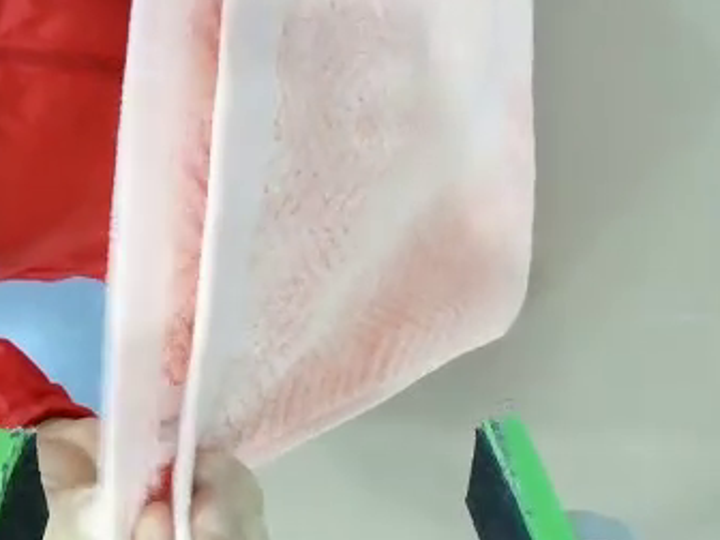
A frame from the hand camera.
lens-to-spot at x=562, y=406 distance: 0.611 m
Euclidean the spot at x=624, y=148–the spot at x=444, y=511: 0.340 m
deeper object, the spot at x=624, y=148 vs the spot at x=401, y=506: the spot at x=401, y=506
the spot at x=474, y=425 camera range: 0.644 m
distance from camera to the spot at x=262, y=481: 0.738 m
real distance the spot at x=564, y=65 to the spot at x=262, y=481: 0.471 m
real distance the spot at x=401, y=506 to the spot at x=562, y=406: 0.175 m
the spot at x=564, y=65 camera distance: 0.583 m
